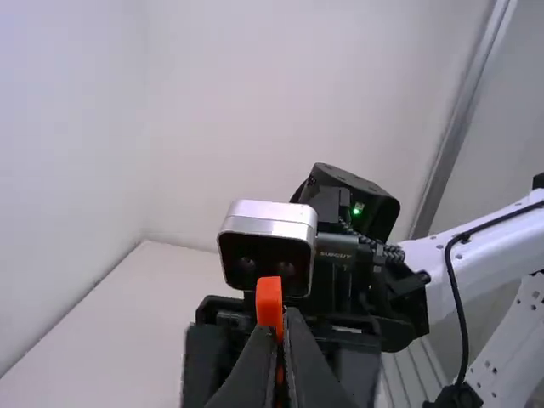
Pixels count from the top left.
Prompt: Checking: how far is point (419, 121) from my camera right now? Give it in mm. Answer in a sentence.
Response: Point (419, 121) sits 847 millimetres from the camera.

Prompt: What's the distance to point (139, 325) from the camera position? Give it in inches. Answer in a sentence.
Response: Seen from the camera, point (139, 325) lies at a depth of 27.4 inches.

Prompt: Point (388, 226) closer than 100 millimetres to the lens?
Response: No

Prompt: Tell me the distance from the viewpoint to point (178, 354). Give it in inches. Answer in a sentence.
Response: In this image, the depth of point (178, 354) is roughly 25.5 inches.

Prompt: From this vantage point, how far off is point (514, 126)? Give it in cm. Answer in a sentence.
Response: Point (514, 126) sits 80.0 centimetres from the camera.

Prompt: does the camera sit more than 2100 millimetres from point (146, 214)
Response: No

